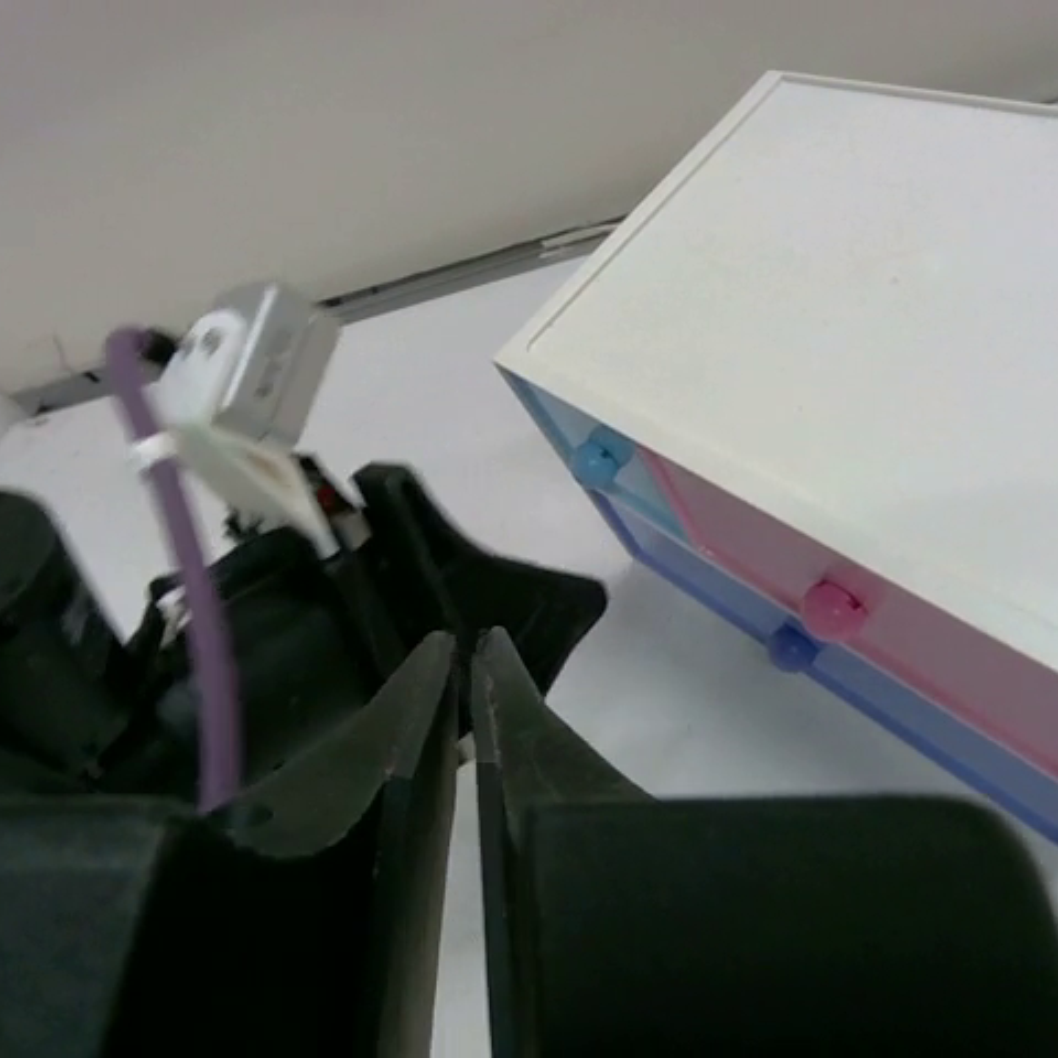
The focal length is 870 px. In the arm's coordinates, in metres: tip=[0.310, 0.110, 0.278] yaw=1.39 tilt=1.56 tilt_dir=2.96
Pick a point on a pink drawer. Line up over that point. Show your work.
Pink drawer: pixel (1001, 693)
Where the gripper would land: (659, 831)
Gap right in the picture ≈ 0.088 m
Gap up in the picture ≈ 0.032 m
Picture right, in the arm's axes = (cos(yaw), sin(yaw)) = (cos(1.39), sin(1.39)) = (0.180, 0.984)
Picture up, in the arm's axes = (-sin(yaw), cos(yaw)) = (-0.984, 0.180)
Move = gap right × picture right + gap up × picture up = 0.088 × (0.180, 0.984) + 0.032 × (-0.984, 0.180) = (-0.016, 0.092) m
Goal = tip + move = (0.310, 0.110) + (-0.016, 0.092) = (0.294, 0.202) m
Distance to move = √((-0.016)² + 0.092²) = 0.093 m
Lined up already (within 0.02 m)? 0.093 ≥ 0.02, so no
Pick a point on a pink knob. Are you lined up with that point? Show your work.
Pink knob: pixel (834, 616)
Where the gripper would land: (659, 831)
Gap right in the picture ≈ 0.053 m
Gap up in the picture ≈ 0.064 m
Picture right, in the arm's axes = (cos(yaw), sin(yaw)) = (cos(1.39), sin(1.39)) = (0.180, 0.984)
Picture up, in the arm's axes = (-sin(yaw), cos(yaw)) = (-0.984, 0.180)
Move = gap right × picture right + gap up × picture up = 0.053 × (0.180, 0.984) + 0.064 × (-0.984, 0.180) = (-0.053, 0.064) m
Goal = tip + move = (0.310, 0.110) + (-0.053, 0.064) = (0.257, 0.174) m
Distance to move = √((-0.053)² + 0.064²) = 0.083 m
Lined up (within 0.02 m)? 0.083 ≥ 0.02, so no
